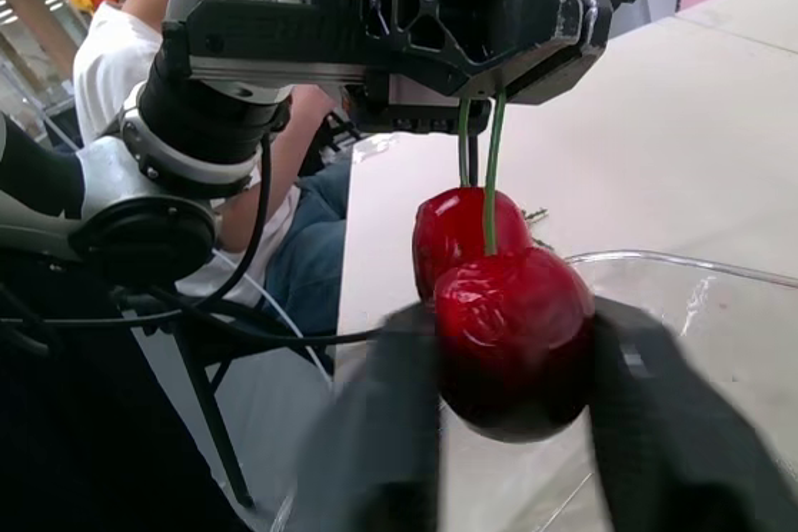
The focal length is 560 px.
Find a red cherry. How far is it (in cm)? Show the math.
Position in the image: (512, 313)
Endpoints: (511, 255), (524, 440)
Apparent size = sqrt((524 - 511)^2 + (440 - 255)^2) = 185 px
True size: about 2.9 cm
Depth = focal length * true size / apparent size = 560 * 2.9 / 185 = 8.8 cm
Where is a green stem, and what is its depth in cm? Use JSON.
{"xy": [501, 96], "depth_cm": 9.3}
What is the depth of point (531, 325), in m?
0.080
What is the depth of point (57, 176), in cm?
27.2
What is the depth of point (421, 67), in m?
0.100
